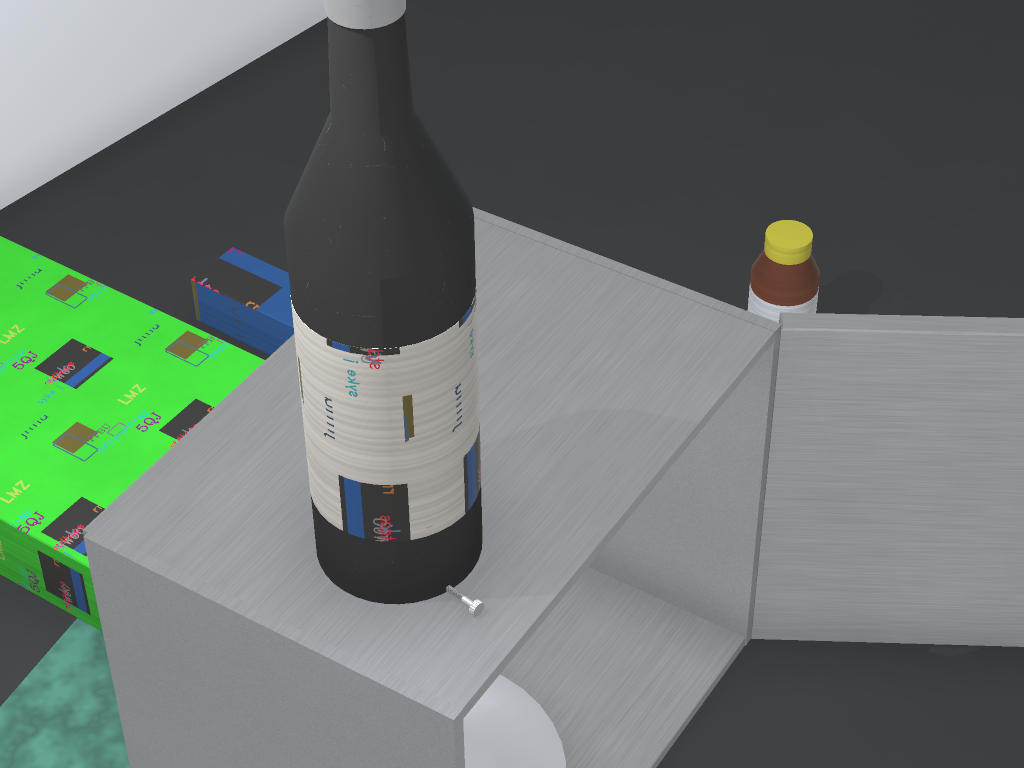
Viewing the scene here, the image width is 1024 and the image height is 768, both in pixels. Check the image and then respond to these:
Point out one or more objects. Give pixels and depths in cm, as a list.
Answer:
- bolt (473, 606): 95.0 cm

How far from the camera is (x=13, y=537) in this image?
126.4 centimetres

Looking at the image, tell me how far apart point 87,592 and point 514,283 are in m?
0.325

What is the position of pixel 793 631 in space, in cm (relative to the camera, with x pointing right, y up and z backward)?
(16.2, -14.3, -125.0)

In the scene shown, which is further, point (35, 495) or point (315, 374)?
point (35, 495)

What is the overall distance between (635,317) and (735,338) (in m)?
0.053

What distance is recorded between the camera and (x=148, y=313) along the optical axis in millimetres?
1397

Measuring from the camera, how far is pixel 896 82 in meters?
1.684

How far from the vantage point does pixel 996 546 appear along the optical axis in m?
1.195

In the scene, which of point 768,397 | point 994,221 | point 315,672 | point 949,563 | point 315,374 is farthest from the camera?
point 994,221

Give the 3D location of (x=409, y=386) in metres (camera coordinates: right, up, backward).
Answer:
(-0.041, -0.001, -0.876)

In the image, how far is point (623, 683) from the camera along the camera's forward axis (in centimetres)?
122.6

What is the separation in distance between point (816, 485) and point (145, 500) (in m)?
0.372

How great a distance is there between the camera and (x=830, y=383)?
112.1 cm

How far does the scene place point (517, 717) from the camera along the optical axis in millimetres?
1193

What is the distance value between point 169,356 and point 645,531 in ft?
1.091

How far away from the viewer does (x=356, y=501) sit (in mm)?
921

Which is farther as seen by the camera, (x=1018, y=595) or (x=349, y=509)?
(x=1018, y=595)
